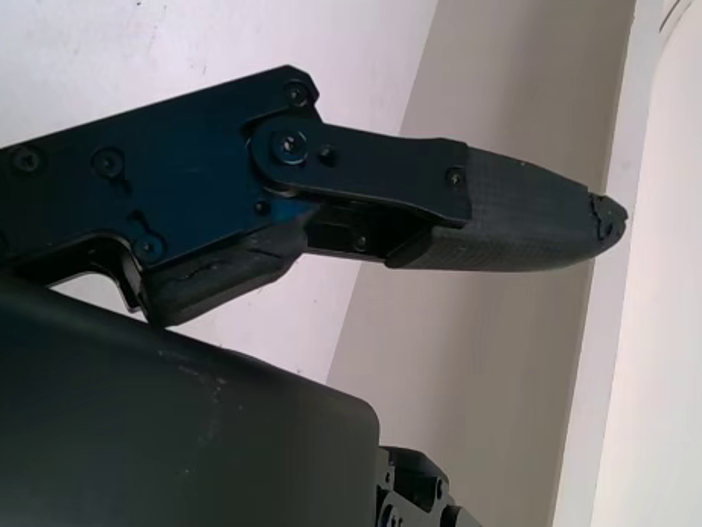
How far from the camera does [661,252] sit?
33.03 inches

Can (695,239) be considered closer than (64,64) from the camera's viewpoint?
No

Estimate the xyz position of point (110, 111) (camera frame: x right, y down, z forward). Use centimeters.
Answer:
(-12.1, -7.6, 29.5)

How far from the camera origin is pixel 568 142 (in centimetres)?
92.2

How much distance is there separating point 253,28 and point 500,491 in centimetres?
51.9

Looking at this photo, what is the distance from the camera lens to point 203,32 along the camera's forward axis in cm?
35.1

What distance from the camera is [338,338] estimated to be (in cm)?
70.7

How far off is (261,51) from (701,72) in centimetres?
79.8

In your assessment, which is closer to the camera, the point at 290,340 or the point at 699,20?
the point at 290,340

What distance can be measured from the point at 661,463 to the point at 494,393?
24.2 cm

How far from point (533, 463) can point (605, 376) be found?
0.410 feet

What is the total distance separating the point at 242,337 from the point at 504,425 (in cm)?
33.5

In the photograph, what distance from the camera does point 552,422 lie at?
0.656m

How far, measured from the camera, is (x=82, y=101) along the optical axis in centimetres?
27.6

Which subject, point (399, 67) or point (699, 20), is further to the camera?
point (699, 20)

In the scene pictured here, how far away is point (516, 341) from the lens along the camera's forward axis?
689 millimetres

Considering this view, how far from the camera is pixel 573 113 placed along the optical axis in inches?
37.04

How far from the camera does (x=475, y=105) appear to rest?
0.920 m

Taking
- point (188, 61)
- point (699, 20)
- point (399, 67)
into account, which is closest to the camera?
point (188, 61)

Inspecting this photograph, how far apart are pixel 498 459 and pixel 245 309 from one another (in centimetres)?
34.7

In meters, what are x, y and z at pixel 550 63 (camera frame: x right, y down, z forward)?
(0.324, -0.326, 0.977)

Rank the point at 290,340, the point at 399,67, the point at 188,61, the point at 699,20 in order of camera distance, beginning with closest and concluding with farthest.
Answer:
1. the point at 188,61
2. the point at 290,340
3. the point at 399,67
4. the point at 699,20

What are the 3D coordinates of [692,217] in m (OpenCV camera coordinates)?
(0.476, -0.065, 0.845)
